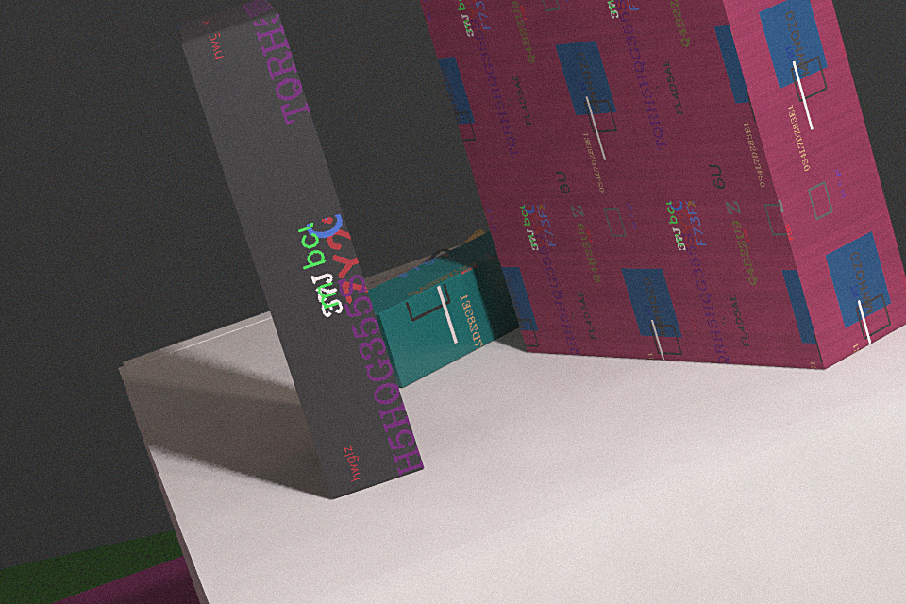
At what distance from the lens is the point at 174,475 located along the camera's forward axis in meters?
1.073

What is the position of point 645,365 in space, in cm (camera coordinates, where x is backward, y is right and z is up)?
(-101.5, 8.1, -2.7)

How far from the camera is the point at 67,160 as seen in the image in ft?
14.196

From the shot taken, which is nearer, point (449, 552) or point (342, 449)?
point (449, 552)

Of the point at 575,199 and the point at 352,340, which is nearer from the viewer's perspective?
the point at 352,340

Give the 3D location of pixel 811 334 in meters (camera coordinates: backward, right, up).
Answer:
(-0.933, 0.139, -0.013)

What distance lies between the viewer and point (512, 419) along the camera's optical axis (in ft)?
3.273

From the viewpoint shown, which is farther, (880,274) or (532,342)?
(532,342)

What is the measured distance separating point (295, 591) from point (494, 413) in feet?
0.560

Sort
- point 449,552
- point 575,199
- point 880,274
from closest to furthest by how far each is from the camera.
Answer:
point 449,552, point 880,274, point 575,199

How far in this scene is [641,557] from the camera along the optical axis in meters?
0.860

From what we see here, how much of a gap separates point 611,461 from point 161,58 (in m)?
3.415

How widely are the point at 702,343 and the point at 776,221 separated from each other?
8.3cm

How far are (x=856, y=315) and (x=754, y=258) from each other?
0.046m

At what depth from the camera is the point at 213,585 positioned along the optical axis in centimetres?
90.6

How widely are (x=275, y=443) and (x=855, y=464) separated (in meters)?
0.302

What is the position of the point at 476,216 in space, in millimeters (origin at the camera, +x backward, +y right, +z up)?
(-4210, 40, 150)

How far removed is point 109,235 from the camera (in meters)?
4.353

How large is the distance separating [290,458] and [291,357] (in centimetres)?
10.3

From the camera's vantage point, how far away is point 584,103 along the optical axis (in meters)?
0.989

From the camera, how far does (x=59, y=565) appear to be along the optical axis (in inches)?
177.13

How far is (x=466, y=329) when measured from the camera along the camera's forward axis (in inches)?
44.08

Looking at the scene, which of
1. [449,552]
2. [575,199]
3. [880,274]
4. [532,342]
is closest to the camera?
[449,552]
